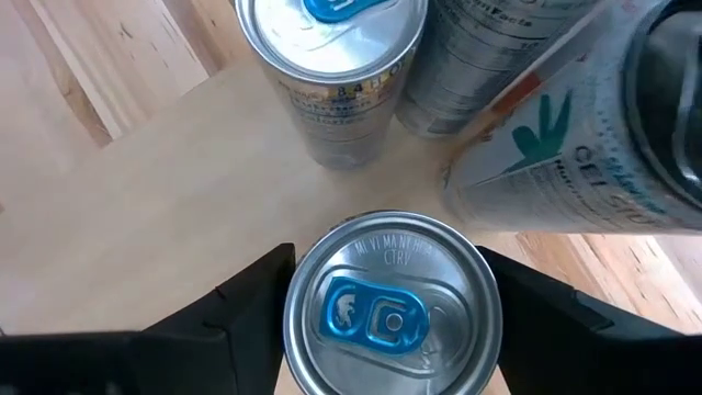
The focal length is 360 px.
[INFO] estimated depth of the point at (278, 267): 8.6 centimetres
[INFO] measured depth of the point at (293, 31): 9.3 centimetres
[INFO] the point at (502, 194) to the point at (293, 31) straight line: 10.0 centimetres
